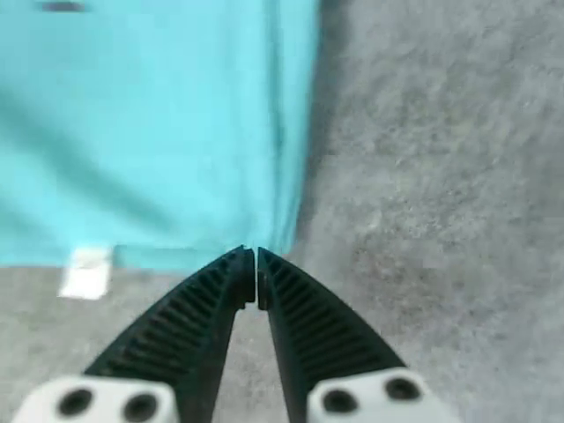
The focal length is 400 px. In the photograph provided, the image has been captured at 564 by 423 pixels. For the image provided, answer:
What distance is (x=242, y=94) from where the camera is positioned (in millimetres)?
137

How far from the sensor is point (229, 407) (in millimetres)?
217

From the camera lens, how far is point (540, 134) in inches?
5.92

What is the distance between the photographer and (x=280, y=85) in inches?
5.37

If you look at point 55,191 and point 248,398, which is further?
point 248,398

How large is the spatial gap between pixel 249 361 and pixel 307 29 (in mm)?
156

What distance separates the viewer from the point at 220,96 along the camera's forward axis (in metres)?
0.138

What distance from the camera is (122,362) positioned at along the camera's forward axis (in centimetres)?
8.4

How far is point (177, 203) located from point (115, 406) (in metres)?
0.096

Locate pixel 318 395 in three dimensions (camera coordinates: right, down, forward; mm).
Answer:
(7, 35, 74)

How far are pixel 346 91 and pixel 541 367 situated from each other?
17.1 cm

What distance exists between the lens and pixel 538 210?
163 mm

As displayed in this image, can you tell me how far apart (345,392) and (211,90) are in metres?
0.104

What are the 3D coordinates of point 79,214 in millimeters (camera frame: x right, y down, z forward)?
(-79, 3, 160)

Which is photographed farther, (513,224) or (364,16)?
(513,224)

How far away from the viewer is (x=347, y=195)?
16.2 centimetres

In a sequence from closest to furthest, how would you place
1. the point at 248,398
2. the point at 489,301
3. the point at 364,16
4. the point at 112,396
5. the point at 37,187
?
the point at 112,396 < the point at 364,16 < the point at 37,187 < the point at 489,301 < the point at 248,398

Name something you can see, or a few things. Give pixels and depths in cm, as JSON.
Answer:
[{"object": "teal shirt", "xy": [150, 132], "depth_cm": 14.7}, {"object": "white tag", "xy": [85, 270], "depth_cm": 17.1}]
